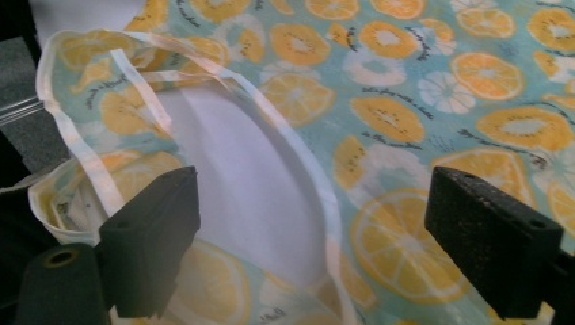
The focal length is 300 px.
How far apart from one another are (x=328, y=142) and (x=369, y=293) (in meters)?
0.08

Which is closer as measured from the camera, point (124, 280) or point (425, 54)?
point (124, 280)

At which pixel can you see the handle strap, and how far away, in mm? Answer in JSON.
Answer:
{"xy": [299, 155], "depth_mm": 163}

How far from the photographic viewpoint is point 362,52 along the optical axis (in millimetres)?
231

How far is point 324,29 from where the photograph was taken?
24.6 centimetres

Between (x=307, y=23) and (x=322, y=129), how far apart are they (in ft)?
0.40

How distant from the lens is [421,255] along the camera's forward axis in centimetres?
12.6

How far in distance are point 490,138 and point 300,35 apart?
15.4cm

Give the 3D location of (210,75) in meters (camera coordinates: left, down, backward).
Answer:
(0.055, -0.062, -0.210)

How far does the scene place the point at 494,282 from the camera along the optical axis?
7.2cm

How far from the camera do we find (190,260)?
133mm

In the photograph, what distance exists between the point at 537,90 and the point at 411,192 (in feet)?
0.52

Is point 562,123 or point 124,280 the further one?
point 562,123

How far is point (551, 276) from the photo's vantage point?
63mm

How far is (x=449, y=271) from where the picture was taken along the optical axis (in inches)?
4.75

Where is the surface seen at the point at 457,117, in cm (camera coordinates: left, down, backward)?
(-11.4, -3.0, -19.6)

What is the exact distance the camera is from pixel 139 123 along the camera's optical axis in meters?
0.16
